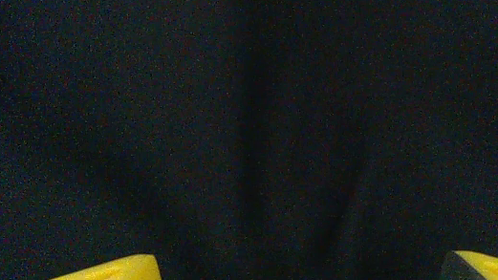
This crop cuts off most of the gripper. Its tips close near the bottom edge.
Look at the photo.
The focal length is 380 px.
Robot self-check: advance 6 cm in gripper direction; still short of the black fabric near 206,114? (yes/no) yes
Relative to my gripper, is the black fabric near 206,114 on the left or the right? Left.
